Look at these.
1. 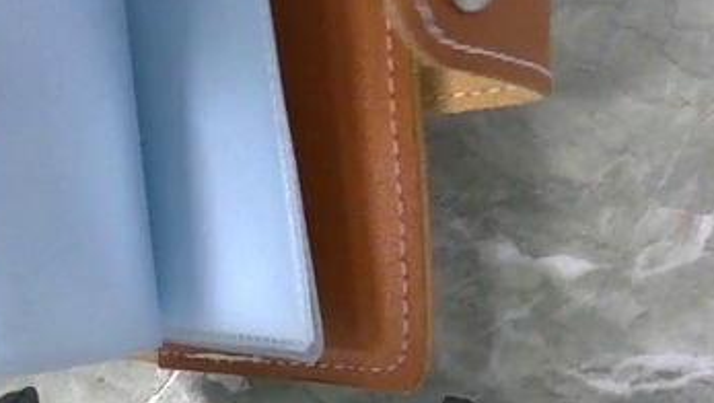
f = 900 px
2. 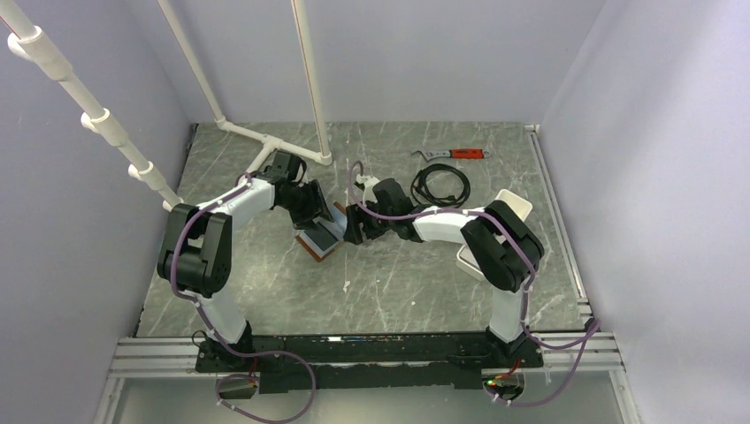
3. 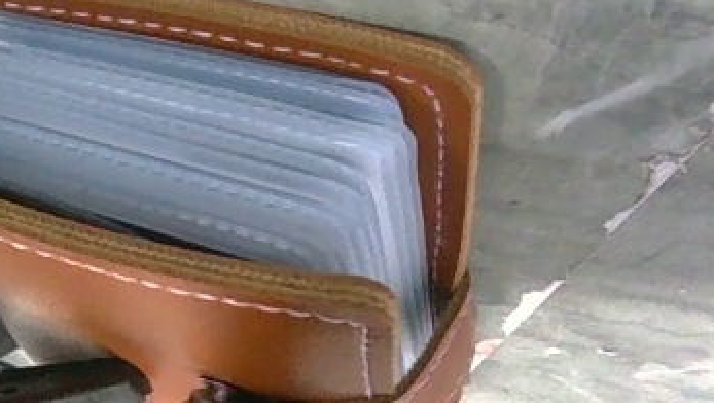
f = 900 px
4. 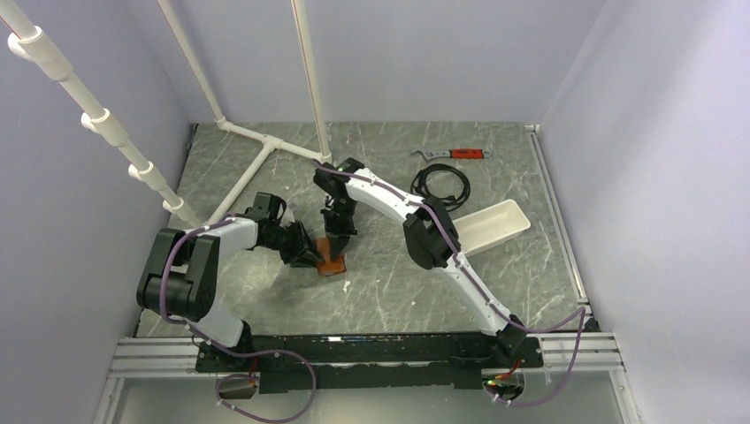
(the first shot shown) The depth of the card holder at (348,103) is 13.3 cm.
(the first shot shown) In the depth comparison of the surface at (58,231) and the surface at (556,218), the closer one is the surface at (58,231).
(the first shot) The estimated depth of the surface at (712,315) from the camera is 14.3 cm.
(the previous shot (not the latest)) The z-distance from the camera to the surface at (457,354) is 12.6 cm.
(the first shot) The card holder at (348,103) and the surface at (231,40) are 2.0 cm apart.
